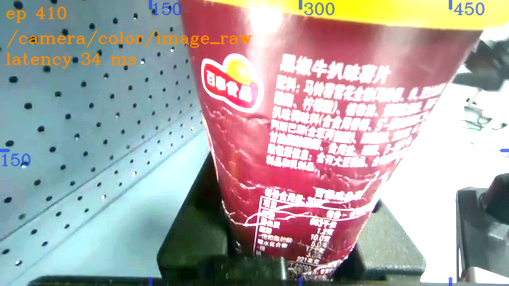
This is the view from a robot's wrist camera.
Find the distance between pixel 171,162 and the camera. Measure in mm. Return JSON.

{"estimate_mm": 420}

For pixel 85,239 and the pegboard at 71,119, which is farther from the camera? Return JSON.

{"estimate": "pixel 85,239"}

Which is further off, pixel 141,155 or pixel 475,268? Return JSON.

{"estimate": "pixel 475,268"}

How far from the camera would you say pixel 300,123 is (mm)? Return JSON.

{"estimate_mm": 46}

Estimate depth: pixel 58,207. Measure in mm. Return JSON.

{"estimate_mm": 274}

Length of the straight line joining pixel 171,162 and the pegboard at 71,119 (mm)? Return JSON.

{"estimate_mm": 182}

